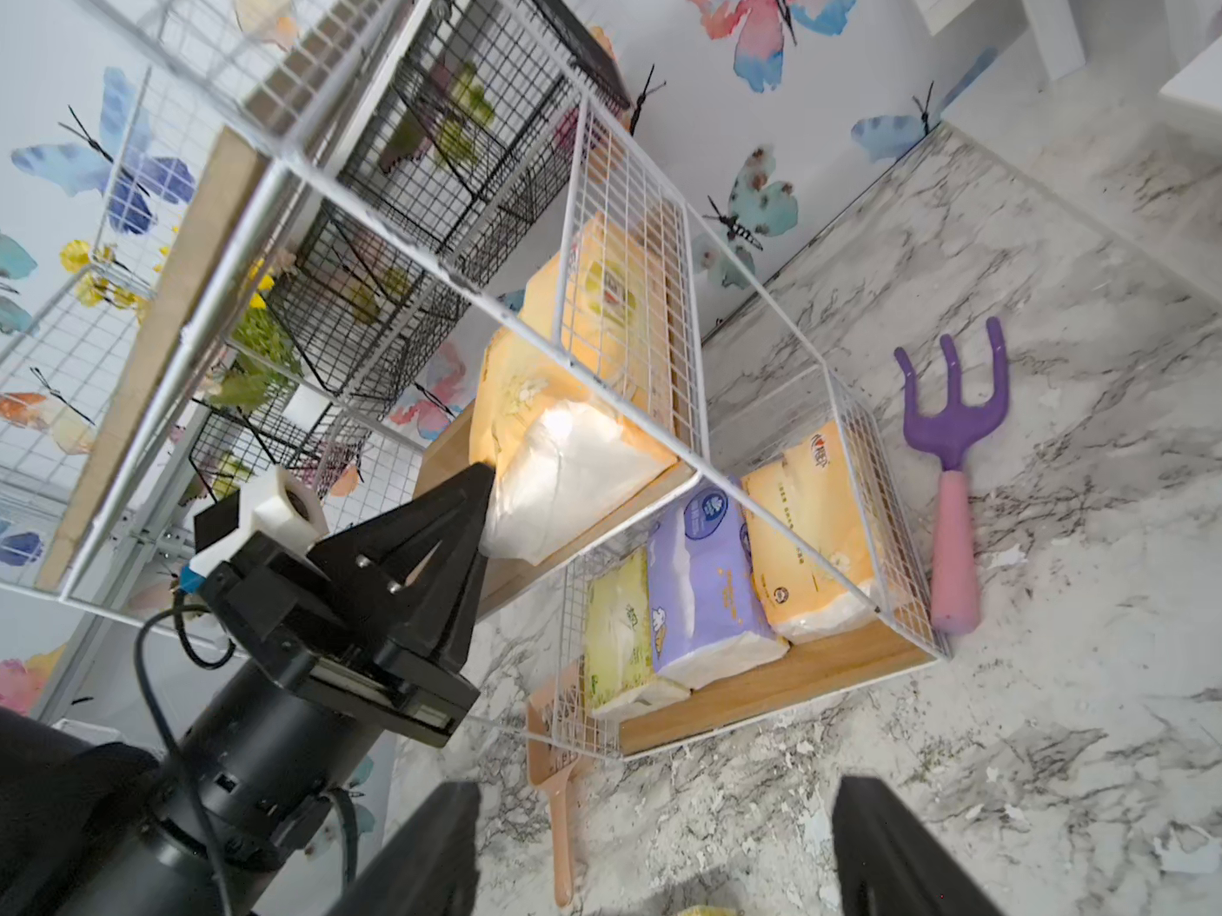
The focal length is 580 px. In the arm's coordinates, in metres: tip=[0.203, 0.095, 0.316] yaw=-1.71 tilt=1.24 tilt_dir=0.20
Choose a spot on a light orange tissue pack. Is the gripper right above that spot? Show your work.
Light orange tissue pack: pixel (571, 394)
Spot straight below the gripper: (1104, 909)
Error right in the picture ≈ -0.049 m
Error up in the picture ≈ 0.134 m
Picture right, in the arm's axes = (cos(yaw), sin(yaw)) = (cos(-1.71), sin(-1.71)) = (-0.139, -0.990)
Picture up, in the arm's axes = (-sin(yaw), cos(yaw)) = (0.990, -0.139)
Move = error right × picture right + error up × picture up = -0.049 × (-0.139, -0.990) + 0.134 × (0.990, -0.139) = (0.139, 0.030) m
Target = tip + move = (0.203, 0.095) + (0.139, 0.030) = (0.342, 0.125) m
Distance to move = √(0.139² + 0.030²) = 0.142 m
Lined up (within 0.02 m)? 0.142 ≥ 0.02, so no
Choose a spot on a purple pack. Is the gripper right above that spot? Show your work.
Purple pack: pixel (702, 574)
Spot straight below the gripper: (1104, 909)
Error right in the picture ≈ -0.167 m
Error up in the picture ≈ 0.201 m
Picture right, in the arm's axes = (cos(yaw), sin(yaw)) = (cos(-1.71), sin(-1.71)) = (-0.139, -0.990)
Picture up, in the arm's axes = (-sin(yaw), cos(yaw)) = (0.990, -0.139)
Move = error right × picture right + error up × picture up = -0.167 × (-0.139, -0.990) + 0.201 × (0.990, -0.139) = (0.222, 0.137) m
Target = tip + move = (0.203, 0.095) + (0.222, 0.137) = (0.425, 0.232) m
Distance to move = √(0.222² + 0.137²) = 0.261 m
Lined up (within 0.02 m)? 0.261 ≥ 0.02, so no
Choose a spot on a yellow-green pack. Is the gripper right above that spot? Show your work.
Yellow-green pack: pixel (620, 628)
Spot straight below the gripper: (1104, 909)
Error right in the picture ≈ -0.271 m
Error up in the picture ≈ 0.195 m
Picture right, in the arm's axes = (cos(yaw), sin(yaw)) = (cos(-1.71), sin(-1.71)) = (-0.139, -0.990)
Picture up, in the arm's axes = (-sin(yaw), cos(yaw)) = (0.990, -0.139)
Move = error right × picture right + error up × picture up = -0.271 × (-0.139, -0.990) + 0.195 × (0.990, -0.139) = (0.231, 0.241) m
Target = tip + move = (0.203, 0.095) + (0.231, 0.241) = (0.434, 0.336) m
Distance to move = √(0.231² + 0.241²) = 0.334 m
Lined up (within 0.02 m)? 0.334 ≥ 0.02, so no
